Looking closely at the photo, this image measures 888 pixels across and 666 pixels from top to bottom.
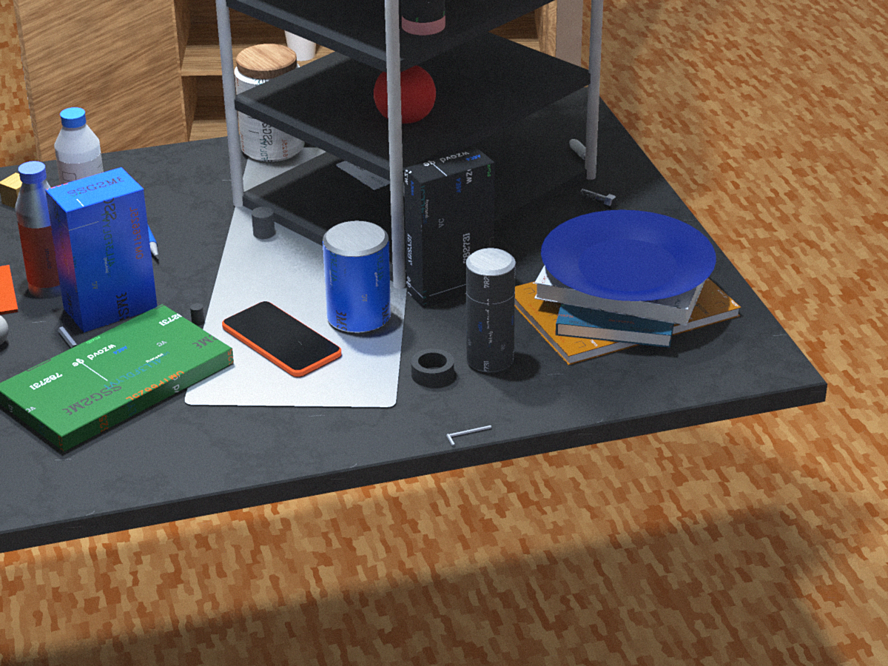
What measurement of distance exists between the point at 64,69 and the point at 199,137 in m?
0.45

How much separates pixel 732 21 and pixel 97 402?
3.19 metres

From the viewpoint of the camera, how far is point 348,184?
90.73 inches

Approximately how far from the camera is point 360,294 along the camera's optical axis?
201.1 cm

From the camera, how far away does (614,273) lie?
2046 mm

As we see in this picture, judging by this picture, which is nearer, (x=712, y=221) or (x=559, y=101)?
(x=559, y=101)

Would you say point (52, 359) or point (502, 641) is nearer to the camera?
point (52, 359)

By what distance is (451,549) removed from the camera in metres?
3.00

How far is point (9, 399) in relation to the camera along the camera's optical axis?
1.91 metres

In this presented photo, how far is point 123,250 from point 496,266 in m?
0.44

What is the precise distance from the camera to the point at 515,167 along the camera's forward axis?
92.04 inches

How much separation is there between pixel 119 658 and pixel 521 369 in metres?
1.10

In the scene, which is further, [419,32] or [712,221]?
[712,221]

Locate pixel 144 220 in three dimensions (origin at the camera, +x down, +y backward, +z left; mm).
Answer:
(-127, -2027, 339)

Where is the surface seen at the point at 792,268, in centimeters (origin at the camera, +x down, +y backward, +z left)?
(-13.5, -372.5, -72.5)

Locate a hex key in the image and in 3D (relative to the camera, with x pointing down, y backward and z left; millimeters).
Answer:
(465, 432), at (105, -1888, -23)

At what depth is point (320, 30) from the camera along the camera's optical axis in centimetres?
204.3

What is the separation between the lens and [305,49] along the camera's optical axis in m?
3.73

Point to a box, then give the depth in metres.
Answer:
(446, 223), 2.044 metres
